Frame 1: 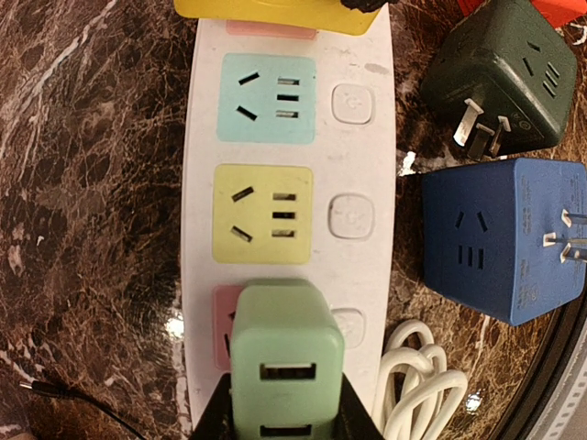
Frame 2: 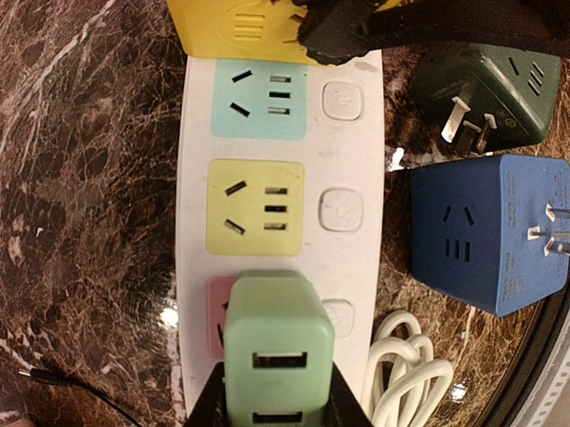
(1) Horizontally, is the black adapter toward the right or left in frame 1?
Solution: right
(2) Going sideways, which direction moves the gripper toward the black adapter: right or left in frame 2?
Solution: right
